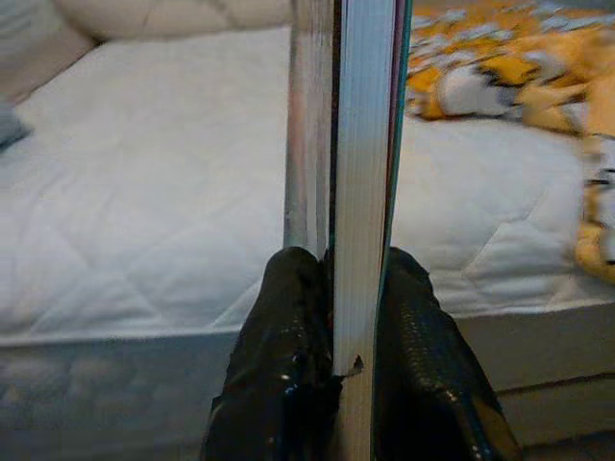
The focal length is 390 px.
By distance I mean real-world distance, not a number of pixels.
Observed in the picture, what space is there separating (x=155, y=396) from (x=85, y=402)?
0.082m

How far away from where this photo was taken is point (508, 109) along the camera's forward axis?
1.968 feet

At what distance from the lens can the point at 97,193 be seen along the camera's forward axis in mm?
512

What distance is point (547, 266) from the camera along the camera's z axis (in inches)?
17.92

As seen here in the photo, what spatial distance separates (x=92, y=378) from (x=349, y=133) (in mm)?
500

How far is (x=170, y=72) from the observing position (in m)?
0.973

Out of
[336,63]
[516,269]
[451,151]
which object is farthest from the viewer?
[451,151]

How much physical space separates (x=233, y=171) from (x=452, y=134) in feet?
1.096

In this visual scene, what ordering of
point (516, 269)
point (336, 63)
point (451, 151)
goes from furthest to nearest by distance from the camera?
point (451, 151) → point (516, 269) → point (336, 63)

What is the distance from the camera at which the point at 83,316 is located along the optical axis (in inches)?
16.28

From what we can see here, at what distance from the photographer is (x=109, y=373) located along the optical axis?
44.7 centimetres

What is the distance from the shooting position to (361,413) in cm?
7.2

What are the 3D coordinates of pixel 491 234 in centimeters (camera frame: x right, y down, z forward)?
(21.6, 1.0, 45.8)

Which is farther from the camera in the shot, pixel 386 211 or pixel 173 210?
pixel 173 210

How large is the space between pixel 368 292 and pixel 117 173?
22.41 inches

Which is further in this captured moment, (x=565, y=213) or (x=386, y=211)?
(x=565, y=213)

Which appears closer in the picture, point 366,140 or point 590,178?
point 366,140

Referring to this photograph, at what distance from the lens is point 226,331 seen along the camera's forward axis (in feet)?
1.410

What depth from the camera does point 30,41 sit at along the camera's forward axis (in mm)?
914

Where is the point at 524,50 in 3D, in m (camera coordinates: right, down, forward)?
(0.361, -0.294, 0.649)

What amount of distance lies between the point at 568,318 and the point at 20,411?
671 millimetres

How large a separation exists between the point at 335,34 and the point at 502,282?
18.17 inches

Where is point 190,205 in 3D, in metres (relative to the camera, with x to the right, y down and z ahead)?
(-0.146, -0.027, 0.486)
